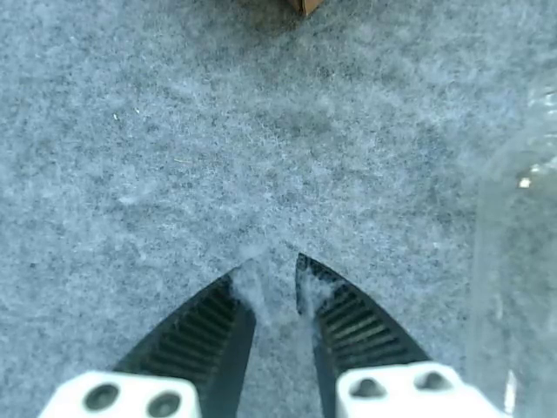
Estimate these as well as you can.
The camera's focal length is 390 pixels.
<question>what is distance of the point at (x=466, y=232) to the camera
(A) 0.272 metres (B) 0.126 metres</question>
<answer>B</answer>
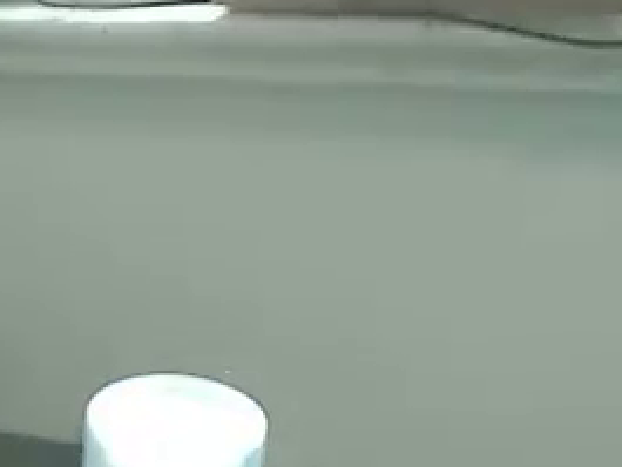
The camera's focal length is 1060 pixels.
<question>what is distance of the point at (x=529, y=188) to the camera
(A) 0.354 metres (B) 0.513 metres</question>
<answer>B</answer>
